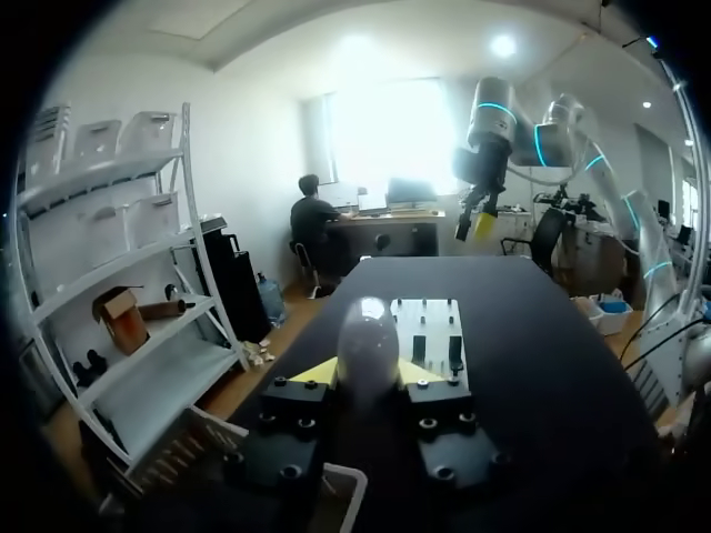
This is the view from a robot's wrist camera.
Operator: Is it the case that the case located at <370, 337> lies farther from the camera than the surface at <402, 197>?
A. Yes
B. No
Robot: B. No
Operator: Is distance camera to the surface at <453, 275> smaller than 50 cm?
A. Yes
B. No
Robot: B. No
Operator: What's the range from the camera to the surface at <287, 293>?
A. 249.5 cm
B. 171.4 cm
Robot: A. 249.5 cm
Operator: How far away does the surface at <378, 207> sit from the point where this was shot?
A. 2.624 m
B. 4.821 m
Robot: A. 2.624 m
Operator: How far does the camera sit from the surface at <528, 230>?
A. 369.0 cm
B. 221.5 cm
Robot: B. 221.5 cm
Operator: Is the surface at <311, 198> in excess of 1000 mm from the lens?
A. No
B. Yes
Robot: B. Yes
